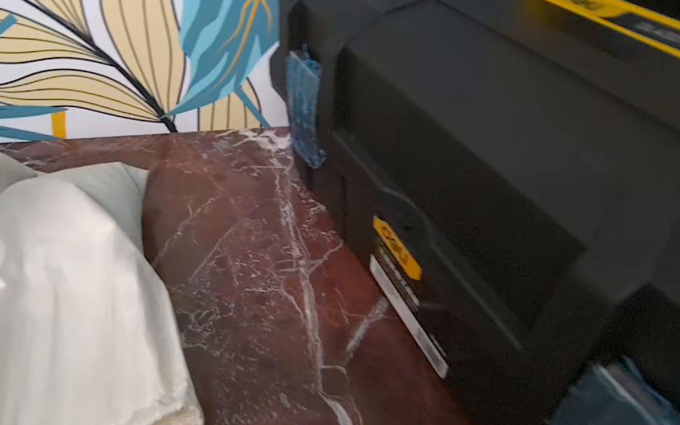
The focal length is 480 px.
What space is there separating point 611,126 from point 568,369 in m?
0.085

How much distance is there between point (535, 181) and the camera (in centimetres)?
20.9

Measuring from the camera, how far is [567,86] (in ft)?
0.763

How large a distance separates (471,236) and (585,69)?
0.252ft

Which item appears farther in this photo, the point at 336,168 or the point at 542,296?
the point at 336,168

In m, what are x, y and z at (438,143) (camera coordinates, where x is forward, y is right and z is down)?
(0.245, 0.042, -0.030)

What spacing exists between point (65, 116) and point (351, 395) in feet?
1.470

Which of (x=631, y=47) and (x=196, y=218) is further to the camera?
(x=196, y=218)

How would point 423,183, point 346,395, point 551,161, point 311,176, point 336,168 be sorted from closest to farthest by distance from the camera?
point 551,161, point 423,183, point 346,395, point 336,168, point 311,176

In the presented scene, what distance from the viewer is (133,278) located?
283 mm

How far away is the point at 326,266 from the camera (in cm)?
40.3

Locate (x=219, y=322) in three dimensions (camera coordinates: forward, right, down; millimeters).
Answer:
(363, -94, 80)

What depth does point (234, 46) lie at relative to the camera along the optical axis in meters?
0.494

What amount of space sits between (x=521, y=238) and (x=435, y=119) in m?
0.062

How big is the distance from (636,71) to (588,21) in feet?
0.140

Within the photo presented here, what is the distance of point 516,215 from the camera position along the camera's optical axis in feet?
0.708

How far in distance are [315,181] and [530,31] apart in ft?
0.667

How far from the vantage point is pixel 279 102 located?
0.535 m

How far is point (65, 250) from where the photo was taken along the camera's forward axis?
302 millimetres

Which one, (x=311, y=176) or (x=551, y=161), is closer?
(x=551, y=161)

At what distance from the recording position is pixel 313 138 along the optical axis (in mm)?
357

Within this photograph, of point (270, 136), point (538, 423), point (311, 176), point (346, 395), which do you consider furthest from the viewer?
point (270, 136)

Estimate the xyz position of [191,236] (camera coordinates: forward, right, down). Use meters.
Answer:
(0.424, -0.137, 0.020)
